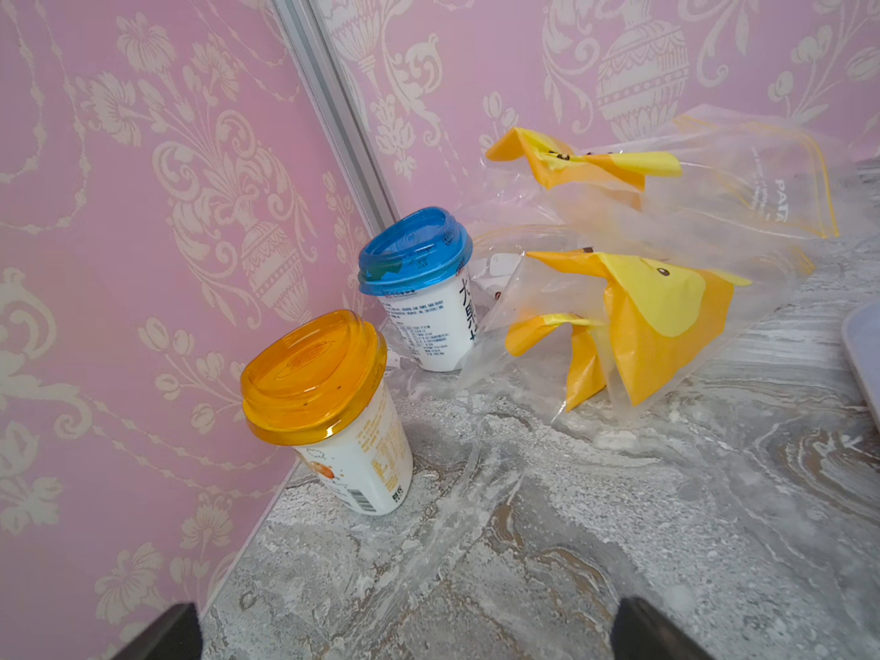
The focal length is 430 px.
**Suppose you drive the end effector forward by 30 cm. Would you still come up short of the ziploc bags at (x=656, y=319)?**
No.

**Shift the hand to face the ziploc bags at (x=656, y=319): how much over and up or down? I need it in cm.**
Move the gripper 13.6 cm to the right and 0.8 cm up.

